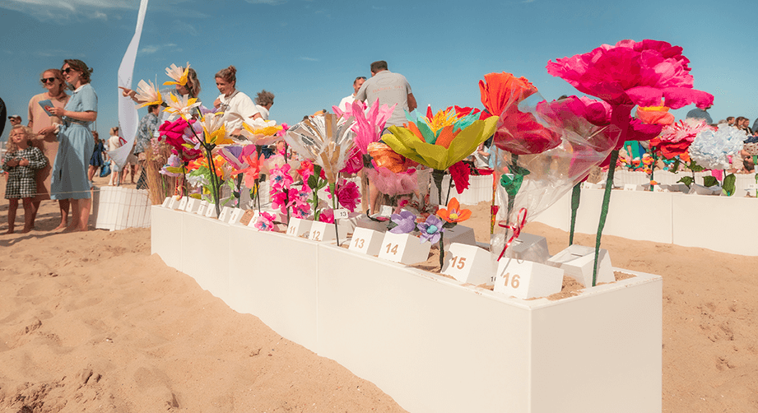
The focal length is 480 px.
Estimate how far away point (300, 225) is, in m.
2.205
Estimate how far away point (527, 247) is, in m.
1.496
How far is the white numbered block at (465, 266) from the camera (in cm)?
139.6
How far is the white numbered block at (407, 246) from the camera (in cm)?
164.1
